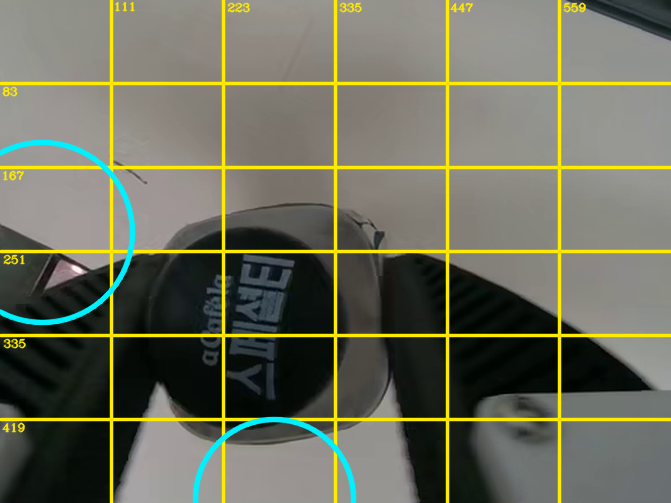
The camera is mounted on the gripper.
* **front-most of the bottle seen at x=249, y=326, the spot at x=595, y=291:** The bottle seen at x=249, y=326
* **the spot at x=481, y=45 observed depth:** 28 cm
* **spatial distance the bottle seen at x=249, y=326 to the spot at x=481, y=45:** 24 cm
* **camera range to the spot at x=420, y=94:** 27 cm
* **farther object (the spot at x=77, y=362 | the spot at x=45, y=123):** The spot at x=45, y=123
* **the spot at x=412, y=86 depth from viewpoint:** 27 cm
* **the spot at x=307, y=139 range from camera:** 27 cm
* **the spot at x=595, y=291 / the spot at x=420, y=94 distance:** 14 cm
